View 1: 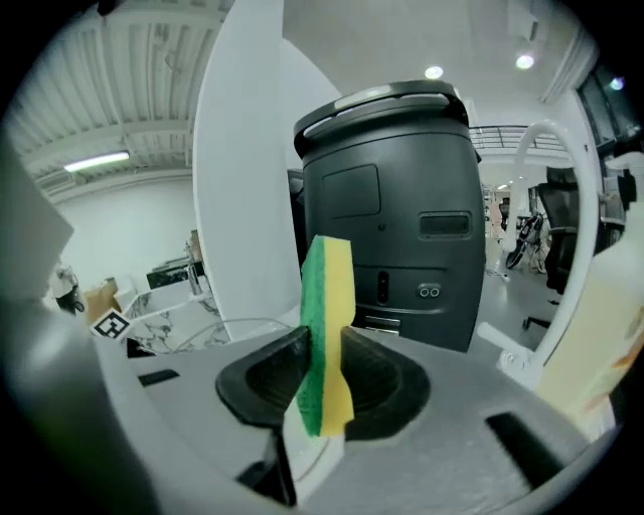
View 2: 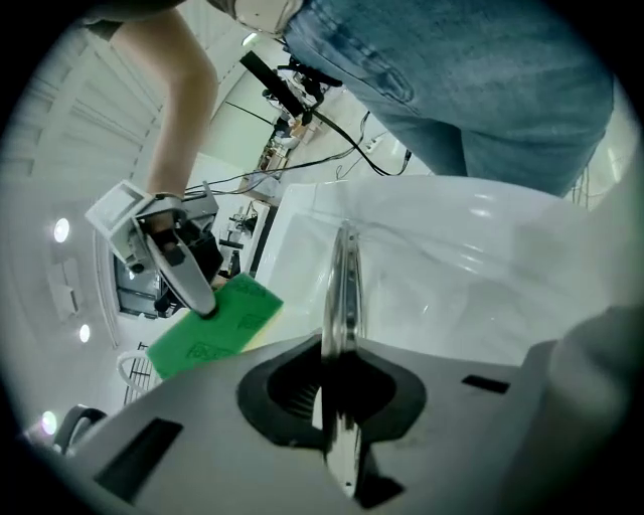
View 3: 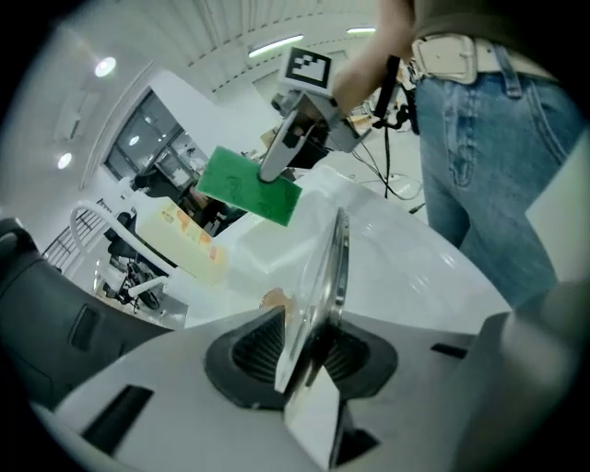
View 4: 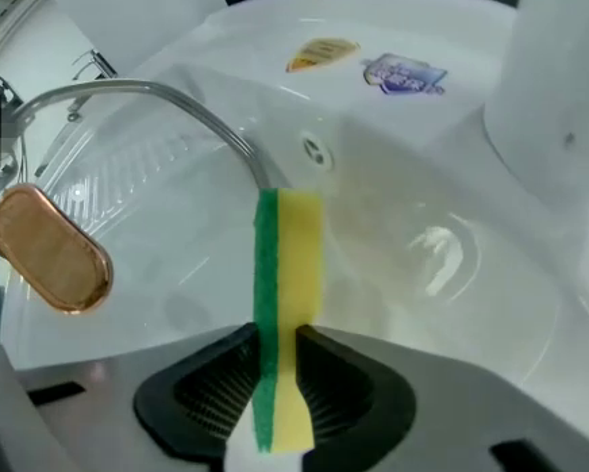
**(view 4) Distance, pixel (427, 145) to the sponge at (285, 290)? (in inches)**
3.5 inches

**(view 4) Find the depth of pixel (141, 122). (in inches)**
7.8 inches

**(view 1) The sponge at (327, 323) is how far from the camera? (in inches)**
3.9 inches

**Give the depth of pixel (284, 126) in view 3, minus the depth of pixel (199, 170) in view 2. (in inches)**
-97.2 inches

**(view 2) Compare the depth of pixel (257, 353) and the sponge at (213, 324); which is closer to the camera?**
pixel (257, 353)

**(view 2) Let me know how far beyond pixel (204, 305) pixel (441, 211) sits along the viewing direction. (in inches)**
1.3 inches

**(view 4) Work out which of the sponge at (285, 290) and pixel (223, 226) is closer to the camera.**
the sponge at (285, 290)

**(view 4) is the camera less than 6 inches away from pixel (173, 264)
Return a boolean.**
false

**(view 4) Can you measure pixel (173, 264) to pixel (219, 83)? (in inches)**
7.0 inches

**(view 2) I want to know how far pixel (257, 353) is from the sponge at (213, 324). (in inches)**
3.5 inches

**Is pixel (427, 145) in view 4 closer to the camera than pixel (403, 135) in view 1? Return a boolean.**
true

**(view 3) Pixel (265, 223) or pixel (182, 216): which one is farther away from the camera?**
pixel (265, 223)

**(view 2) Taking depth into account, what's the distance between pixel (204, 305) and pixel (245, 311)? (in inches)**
1.6 inches

